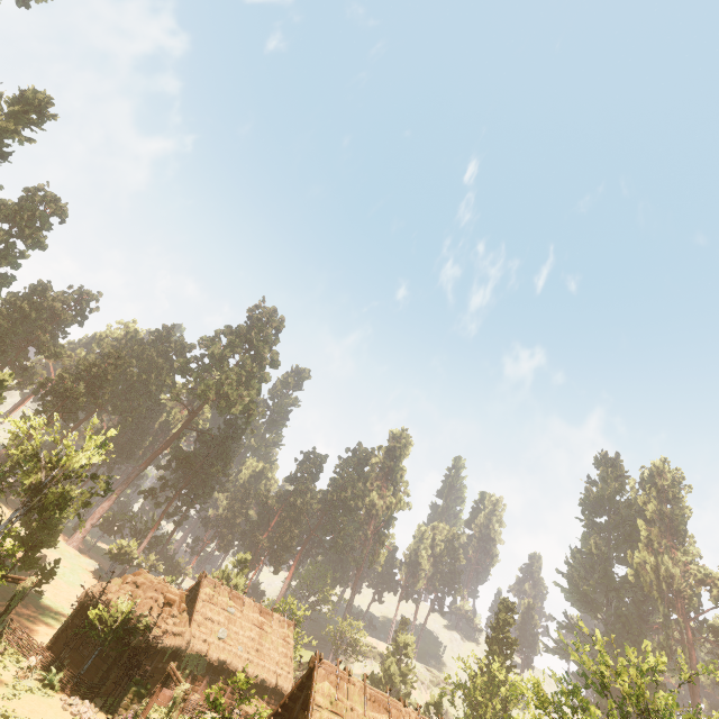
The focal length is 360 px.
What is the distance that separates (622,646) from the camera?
214 feet

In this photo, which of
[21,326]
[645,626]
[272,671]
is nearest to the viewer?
[272,671]

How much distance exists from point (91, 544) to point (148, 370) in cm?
3480

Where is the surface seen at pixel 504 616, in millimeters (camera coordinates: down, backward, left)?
(37667, -52750, -21347)

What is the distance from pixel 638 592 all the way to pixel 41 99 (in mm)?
123474

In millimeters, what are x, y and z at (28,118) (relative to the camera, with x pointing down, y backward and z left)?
(-25556, -38125, 35087)

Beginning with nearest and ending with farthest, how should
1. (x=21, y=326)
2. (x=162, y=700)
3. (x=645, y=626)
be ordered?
(x=162, y=700), (x=21, y=326), (x=645, y=626)

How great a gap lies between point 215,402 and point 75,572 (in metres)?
35.5

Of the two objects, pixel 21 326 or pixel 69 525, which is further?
pixel 69 525

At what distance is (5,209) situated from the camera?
44.9 meters

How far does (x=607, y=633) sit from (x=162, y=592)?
8027 centimetres

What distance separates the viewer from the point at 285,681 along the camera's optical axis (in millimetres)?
34656

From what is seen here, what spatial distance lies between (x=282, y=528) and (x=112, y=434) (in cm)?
4768

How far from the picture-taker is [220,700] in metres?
19.2

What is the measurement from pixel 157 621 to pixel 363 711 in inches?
662

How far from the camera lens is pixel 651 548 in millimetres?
68688

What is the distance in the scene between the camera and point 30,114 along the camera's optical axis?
38.3m

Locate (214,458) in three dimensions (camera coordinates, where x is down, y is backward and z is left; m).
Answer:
(18.96, -68.56, 27.75)

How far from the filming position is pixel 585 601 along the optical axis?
7625cm

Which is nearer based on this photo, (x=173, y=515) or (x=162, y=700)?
(x=162, y=700)

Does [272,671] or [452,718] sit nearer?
[272,671]

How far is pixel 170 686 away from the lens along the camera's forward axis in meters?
28.7

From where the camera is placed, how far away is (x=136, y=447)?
66.6m
